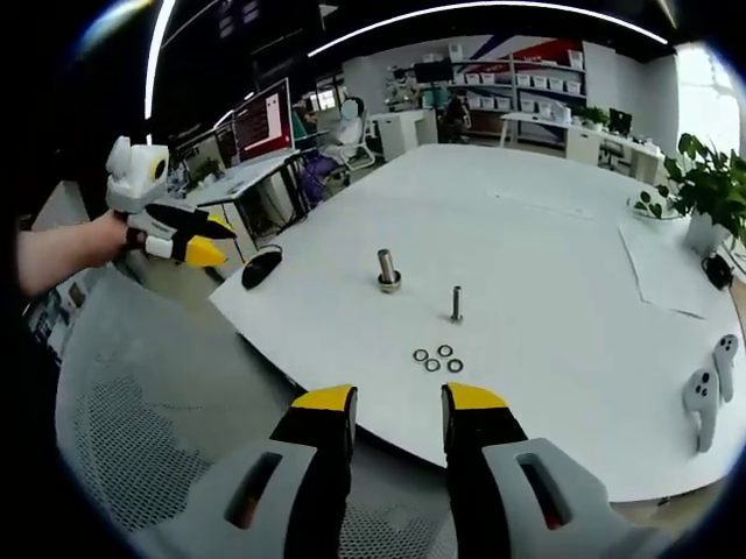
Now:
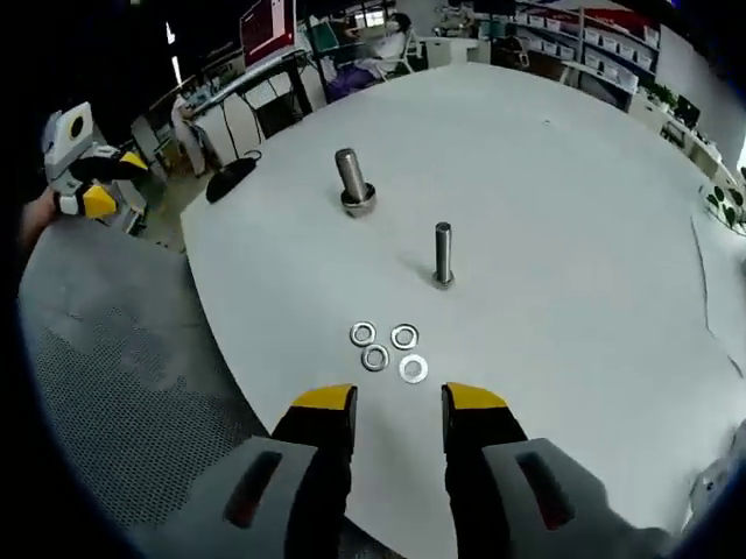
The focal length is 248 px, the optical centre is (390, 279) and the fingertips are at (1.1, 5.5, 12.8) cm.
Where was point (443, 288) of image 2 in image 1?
[458, 323]
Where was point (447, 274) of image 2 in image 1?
[459, 315]
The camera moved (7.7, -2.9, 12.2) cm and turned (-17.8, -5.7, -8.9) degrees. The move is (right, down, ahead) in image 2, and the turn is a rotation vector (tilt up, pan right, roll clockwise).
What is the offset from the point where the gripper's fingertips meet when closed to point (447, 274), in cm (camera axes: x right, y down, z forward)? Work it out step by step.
Same point in image 1: (459, 315)
Lens distortion: too large to triangulate
Estimated depth ≈ 17.2 cm
Right of the camera = (x - centre x) × depth / focal length = (447 - 390) × 17.2 / 248 = 4.0 cm
Down from the camera = (y - centre y) × depth / focal length = (274 - 279) × 17.2 / 248 = -0.3 cm
From the fingertips = (right, down, depth) - fingertips = (4.0, -0.3, 17.2) - (1.1, 5.5, 12.8) = (2.9, -5.8, 4.4) cm
If I closed now, would that point be between the fingertips? no
